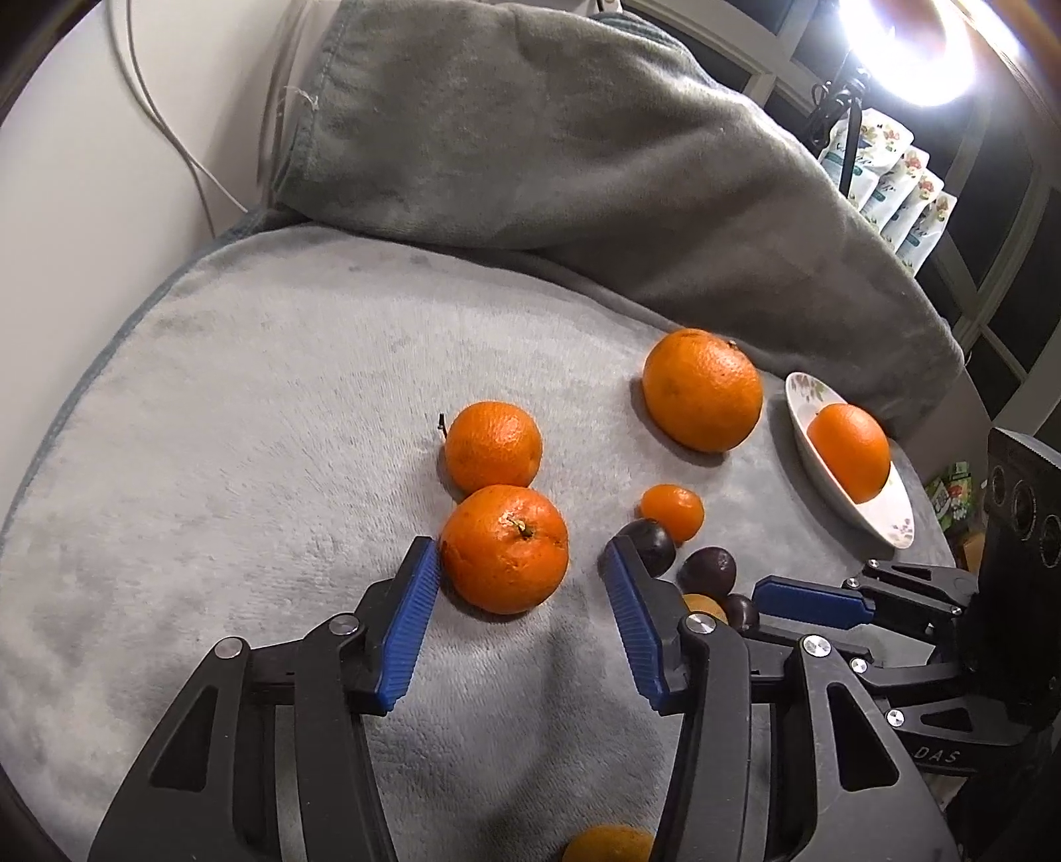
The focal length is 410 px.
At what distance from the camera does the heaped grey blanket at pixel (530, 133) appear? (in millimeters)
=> ~207 mm
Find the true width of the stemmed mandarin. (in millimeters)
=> ~39 mm
